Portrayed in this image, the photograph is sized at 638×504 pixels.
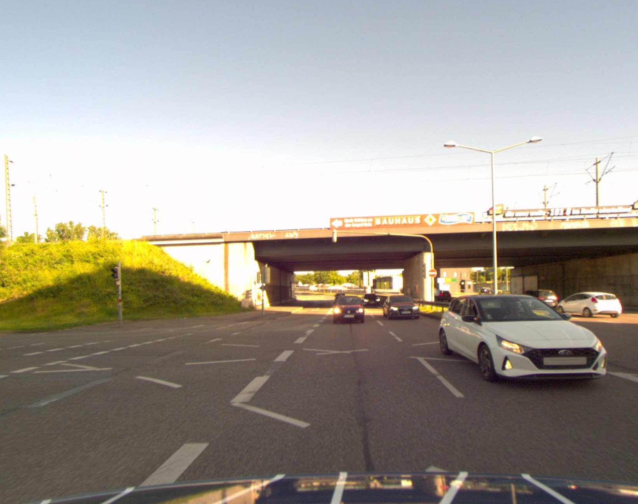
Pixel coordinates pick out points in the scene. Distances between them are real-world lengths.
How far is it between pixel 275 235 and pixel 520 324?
26931 mm

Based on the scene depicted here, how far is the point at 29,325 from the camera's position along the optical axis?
19985mm

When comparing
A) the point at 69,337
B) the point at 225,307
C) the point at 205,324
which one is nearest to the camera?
the point at 69,337

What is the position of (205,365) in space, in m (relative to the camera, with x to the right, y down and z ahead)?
(-2.62, 2.68, 8.29)

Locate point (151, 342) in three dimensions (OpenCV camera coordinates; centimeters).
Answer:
(-604, 332, 1312)

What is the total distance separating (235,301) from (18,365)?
73.2 feet

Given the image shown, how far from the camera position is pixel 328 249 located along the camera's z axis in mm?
33152

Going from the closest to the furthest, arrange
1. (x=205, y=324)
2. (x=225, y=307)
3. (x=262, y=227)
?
1. (x=205, y=324)
2. (x=225, y=307)
3. (x=262, y=227)

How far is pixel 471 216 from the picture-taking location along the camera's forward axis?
28760 mm

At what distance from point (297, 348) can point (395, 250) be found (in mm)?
22921

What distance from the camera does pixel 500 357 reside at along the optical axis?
5637mm

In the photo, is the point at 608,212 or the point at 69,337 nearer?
the point at 69,337

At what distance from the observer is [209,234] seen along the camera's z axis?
33.5 m

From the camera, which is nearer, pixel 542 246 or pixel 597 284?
pixel 542 246

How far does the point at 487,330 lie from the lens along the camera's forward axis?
20.5ft

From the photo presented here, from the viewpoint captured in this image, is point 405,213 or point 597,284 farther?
point 597,284

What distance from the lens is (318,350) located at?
1016cm

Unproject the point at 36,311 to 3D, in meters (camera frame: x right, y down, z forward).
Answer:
(-18.23, 4.02, 24.21)

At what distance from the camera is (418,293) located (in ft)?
103

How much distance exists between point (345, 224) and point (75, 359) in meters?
24.4

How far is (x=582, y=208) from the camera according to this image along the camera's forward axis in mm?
26990

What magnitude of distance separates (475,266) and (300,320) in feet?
134

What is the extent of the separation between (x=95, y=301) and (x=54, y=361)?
56.8 ft
